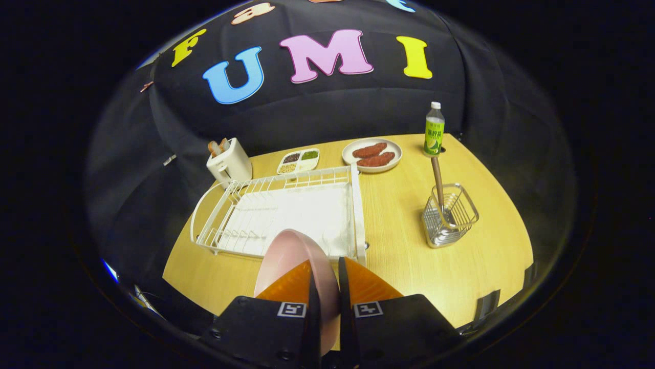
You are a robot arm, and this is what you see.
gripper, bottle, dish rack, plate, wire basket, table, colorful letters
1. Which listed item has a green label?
Bottle
2. Depth ordering question: the green bottle @ [433, 128] in front of the wooden table @ [398, 245] relative to the camera?
no
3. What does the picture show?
A gripper holds a pink bowl-like object over a wooden table with a white dish rack and other kitchen items.
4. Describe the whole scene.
A fisheye view shows a light wooden table with a white dish rack, a plate of reddish-brown food, a small compartment tray, a bottle and a wire basket. A black and orange gripper in the foreground holds a pink, bowl-like object. Behind the table, colorful letters hang on a dark cloth backdrop.
